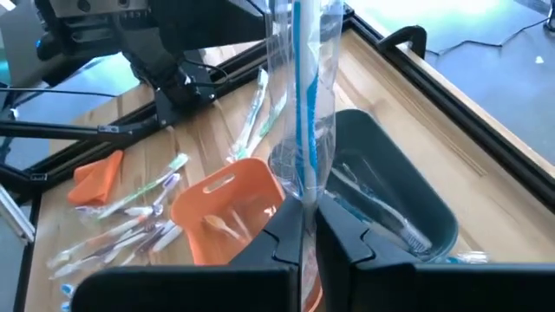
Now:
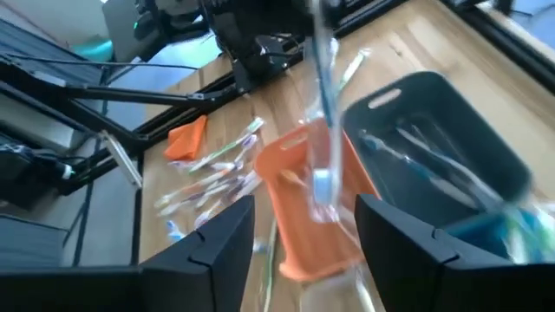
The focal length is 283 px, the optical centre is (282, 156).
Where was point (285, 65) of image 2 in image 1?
[213, 96]
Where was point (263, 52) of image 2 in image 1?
[188, 81]
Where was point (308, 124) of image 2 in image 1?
[234, 163]
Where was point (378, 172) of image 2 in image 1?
hidden
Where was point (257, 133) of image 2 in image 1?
[181, 171]
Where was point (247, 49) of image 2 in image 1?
[169, 78]
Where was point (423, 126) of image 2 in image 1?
[353, 165]
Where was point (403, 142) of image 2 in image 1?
[334, 181]
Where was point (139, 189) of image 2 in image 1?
[29, 243]
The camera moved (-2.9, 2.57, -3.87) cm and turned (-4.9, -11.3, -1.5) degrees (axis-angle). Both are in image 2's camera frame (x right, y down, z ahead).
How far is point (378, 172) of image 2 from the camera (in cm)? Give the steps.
In image 1: hidden, so can't triangulate
Depth ≈ 41.7 cm
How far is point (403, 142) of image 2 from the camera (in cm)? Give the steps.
In image 1: (334, 181)
Lens distortion: small
With the camera's turn undone = (334, 181) rotated by (4.9, 11.3, 1.5) degrees = (394, 160)
Parallax in y = 160 - 142 = 18 px
Pixels from centre = 160 - 156 = 4 px
Depth = (focal length * move down - pixels from centre * move ahead) / parallax = (283 * 2.57 - 4 * (-3.87)) / 18 = (727.31 - (-15.48)) / 18 = 742.79 / 18 = 41.3 cm
